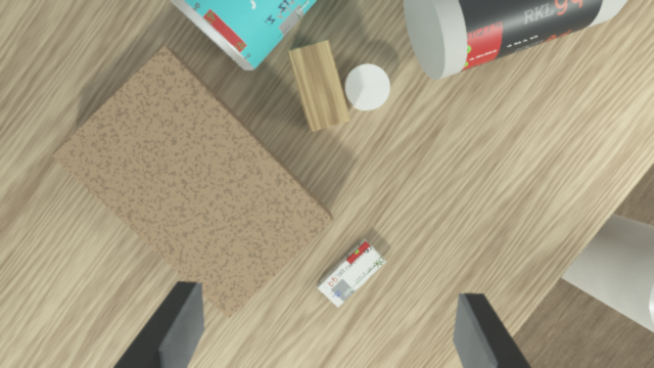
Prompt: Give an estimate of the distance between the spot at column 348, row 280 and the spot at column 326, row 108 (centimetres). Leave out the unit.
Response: 13.7

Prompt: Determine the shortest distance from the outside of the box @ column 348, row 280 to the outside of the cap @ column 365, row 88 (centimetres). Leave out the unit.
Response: 10.1

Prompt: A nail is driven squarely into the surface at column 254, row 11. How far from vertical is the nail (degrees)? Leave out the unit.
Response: 31

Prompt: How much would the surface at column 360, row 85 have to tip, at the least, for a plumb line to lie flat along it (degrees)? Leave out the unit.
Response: 90

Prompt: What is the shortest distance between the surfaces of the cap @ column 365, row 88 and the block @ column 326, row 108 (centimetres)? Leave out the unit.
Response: 0.4

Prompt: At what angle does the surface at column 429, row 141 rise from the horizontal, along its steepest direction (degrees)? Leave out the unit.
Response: 0

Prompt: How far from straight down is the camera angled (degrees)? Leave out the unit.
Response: 10

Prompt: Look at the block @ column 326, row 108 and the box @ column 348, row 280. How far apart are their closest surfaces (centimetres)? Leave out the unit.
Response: 9.4

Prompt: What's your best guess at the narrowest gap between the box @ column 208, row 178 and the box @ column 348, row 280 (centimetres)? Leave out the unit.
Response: 3.6

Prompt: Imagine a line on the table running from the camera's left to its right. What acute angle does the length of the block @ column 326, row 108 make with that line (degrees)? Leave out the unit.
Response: 74

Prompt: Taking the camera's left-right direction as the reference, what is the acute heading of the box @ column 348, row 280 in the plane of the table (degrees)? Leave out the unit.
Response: 44

